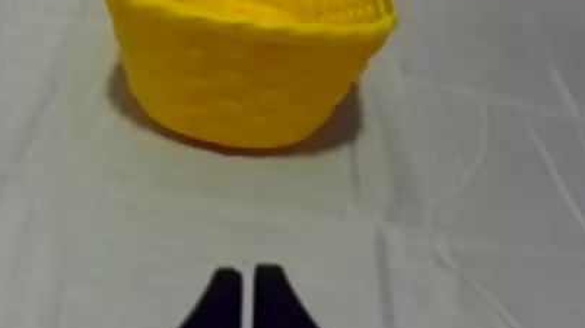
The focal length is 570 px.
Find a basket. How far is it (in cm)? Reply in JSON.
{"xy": [253, 29], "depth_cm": 29.4}
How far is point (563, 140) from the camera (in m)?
0.47
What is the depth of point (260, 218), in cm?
34.3
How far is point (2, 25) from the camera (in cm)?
42.9
